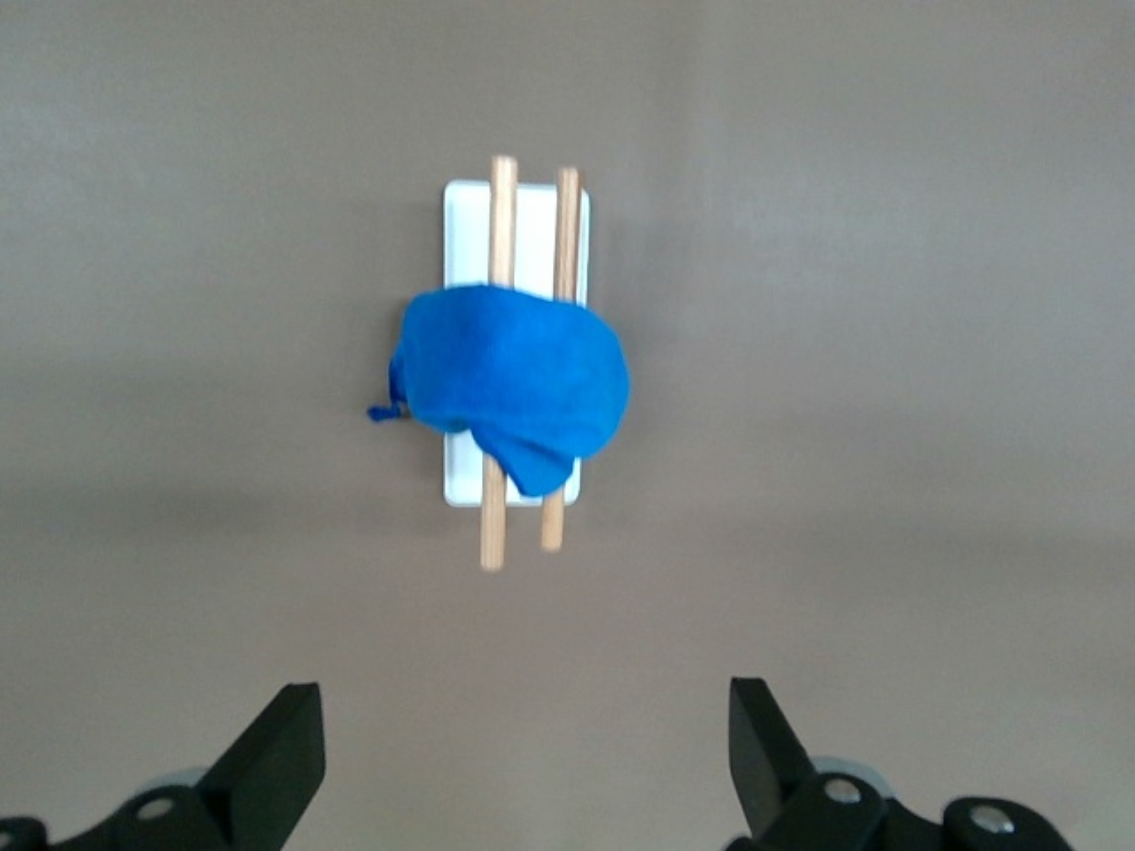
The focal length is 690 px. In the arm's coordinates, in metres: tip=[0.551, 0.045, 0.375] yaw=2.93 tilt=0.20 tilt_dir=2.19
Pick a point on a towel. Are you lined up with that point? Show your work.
Towel: at (518, 367)
Going straight down, the gripper lands at: (491, 449)
Offset right in the picture ≈ 0.018 m
Offset up in the picture ≈ 0.047 m
Picture right, in the arm's axes = (cos(yaw), sin(yaw)) = (cos(2.93), sin(2.93)) = (-0.978, 0.210)
Picture up, in the arm's axes = (-sin(yaw), cos(yaw)) = (-0.210, -0.978)
Move = offset right × picture right + offset up × picture up = 0.018 × (-0.978, 0.210) + 0.047 × (-0.210, -0.978) = (-0.027, -0.042) m
New position = tip + move = (0.551, 0.045) + (-0.027, -0.042) = (0.524, 0.003) m
Distance to move = √((-0.027)² + (-0.042)²) = 0.050 m
Lined up (within 0.02 m)? 0.050 ≥ 0.02, so no
